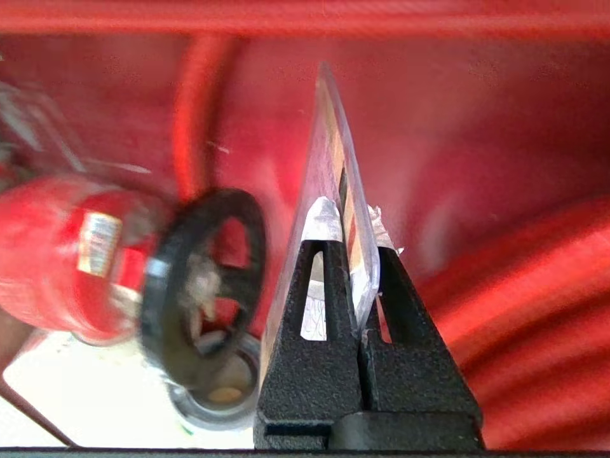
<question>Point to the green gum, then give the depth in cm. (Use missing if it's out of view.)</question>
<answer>missing</answer>
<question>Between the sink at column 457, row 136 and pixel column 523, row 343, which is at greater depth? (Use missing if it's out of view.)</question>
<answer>missing</answer>
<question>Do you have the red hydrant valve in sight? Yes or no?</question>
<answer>Yes.</answer>
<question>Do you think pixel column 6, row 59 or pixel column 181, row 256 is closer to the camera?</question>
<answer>Pixel column 6, row 59 and pixel column 181, row 256 differ in depth, and the closer of them is pixel column 181, row 256.</answer>
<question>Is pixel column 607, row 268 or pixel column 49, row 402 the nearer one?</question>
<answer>Looking at pixel column 607, row 268 and pixel column 49, row 402, the camera sits closer to pixel column 607, row 268.</answer>
